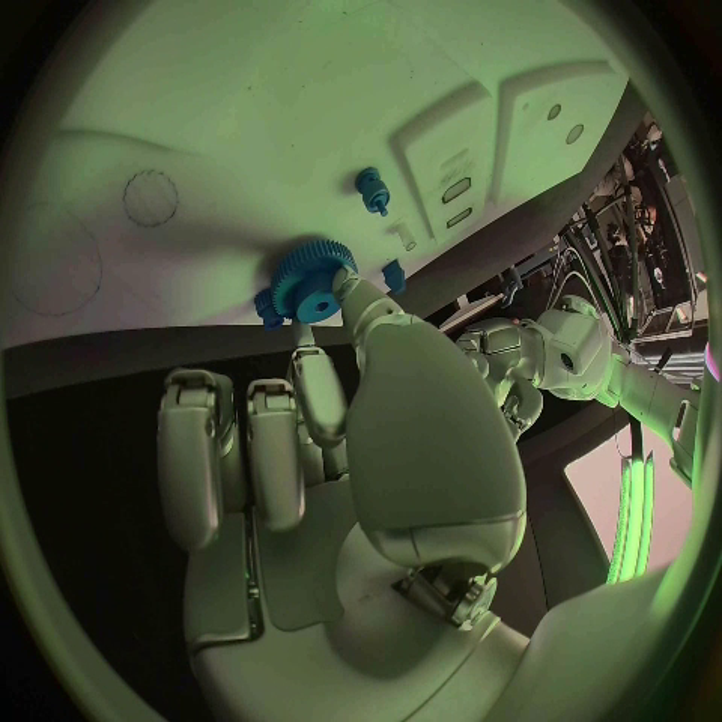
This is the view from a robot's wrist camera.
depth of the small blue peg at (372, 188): 90 millimeters.
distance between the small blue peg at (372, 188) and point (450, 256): 204 millimeters.
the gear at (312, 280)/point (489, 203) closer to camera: The gear at (312, 280).
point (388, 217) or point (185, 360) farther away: Point (185, 360).
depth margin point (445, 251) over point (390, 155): 142 millimeters.
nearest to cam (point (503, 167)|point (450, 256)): Point (503, 167).
